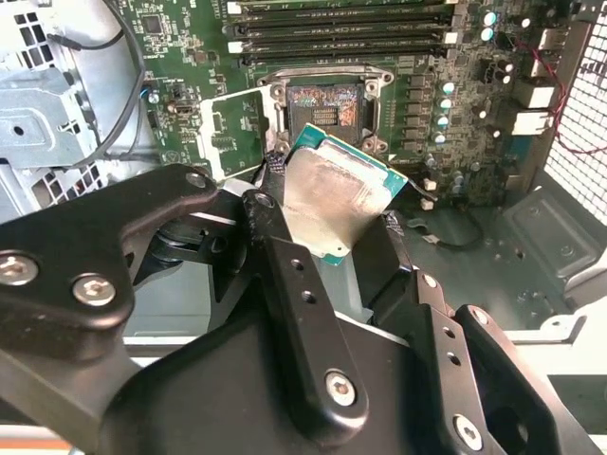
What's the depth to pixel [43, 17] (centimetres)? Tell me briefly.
Pixel [43, 17] is at a depth of 27.0 cm.

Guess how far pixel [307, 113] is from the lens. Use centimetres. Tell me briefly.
Pixel [307, 113] appears at a camera distance of 29.4 cm.

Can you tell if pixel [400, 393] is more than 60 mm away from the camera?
Yep

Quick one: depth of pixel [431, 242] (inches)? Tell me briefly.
The depth of pixel [431, 242] is 12.4 in.

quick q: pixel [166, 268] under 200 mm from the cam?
Yep

